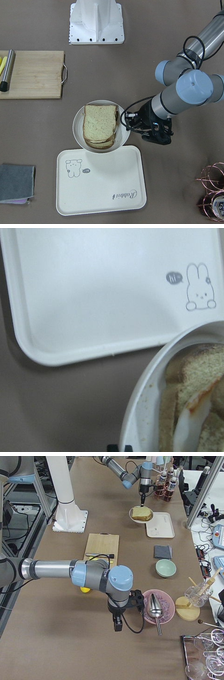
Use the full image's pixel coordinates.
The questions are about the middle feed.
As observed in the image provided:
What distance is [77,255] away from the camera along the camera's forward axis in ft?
0.748

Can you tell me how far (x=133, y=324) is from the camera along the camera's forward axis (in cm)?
25.7

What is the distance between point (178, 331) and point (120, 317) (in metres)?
0.086

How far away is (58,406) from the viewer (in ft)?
0.712

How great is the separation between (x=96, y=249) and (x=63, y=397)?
162 millimetres

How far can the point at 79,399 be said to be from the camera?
0.228 meters

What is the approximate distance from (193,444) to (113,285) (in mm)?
173

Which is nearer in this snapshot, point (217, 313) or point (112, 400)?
point (112, 400)

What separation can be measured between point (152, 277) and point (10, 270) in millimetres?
162

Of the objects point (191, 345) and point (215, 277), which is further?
point (215, 277)

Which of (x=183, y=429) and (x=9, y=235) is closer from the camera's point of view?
(x=183, y=429)

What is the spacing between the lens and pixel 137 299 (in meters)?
0.261

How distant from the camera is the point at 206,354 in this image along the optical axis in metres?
0.175

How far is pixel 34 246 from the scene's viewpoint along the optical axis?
20.8 centimetres

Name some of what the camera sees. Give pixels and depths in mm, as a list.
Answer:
- tray [95,298]: 236 mm

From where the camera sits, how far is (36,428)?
207mm

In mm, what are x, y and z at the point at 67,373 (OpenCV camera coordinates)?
(-46, 35, 222)

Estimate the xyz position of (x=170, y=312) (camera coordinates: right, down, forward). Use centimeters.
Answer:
(7.5, -3.6, 28.3)
